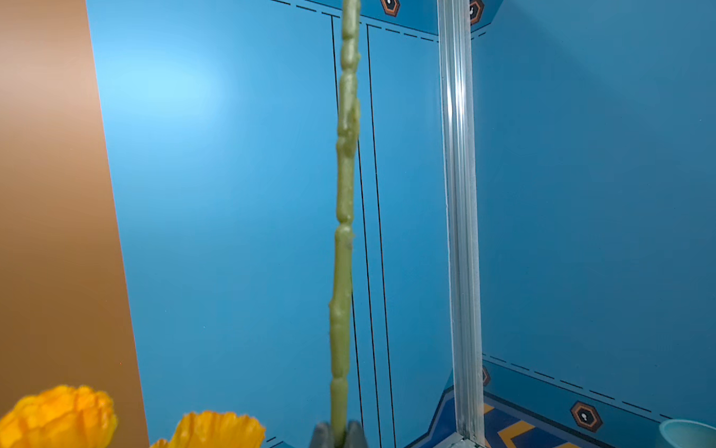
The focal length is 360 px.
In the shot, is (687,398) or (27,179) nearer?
(27,179)

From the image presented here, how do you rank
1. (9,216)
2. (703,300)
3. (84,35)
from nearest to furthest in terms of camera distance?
(9,216)
(84,35)
(703,300)

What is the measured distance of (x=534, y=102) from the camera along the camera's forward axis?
2.051 feet

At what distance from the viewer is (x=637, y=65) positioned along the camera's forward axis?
20.29 inches

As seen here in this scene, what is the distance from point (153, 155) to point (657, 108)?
65.1cm

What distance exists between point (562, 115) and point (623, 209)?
163 millimetres

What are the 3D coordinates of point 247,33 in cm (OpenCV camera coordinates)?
(-15.1, -23.9, 48.0)

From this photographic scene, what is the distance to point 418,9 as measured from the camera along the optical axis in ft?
2.253

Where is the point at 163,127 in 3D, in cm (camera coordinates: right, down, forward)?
(-23.4, -10.7, 41.5)

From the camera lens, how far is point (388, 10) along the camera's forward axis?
64.0cm

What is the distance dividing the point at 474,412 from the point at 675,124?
23.14 inches

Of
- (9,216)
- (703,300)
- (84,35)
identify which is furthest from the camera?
(703,300)

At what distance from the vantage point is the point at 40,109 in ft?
1.129

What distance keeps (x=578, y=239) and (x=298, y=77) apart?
0.501 meters

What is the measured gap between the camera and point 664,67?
49.4 cm

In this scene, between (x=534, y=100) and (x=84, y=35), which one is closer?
(x=84, y=35)

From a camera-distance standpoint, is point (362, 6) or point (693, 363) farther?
point (362, 6)

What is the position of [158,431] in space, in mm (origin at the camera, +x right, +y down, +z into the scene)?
(-246, 238, 413)

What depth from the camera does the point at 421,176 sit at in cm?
69.8

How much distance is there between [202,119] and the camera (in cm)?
44.5

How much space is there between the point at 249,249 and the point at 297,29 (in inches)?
12.22

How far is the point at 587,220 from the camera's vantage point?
1.898 feet

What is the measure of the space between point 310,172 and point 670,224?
1.647 feet
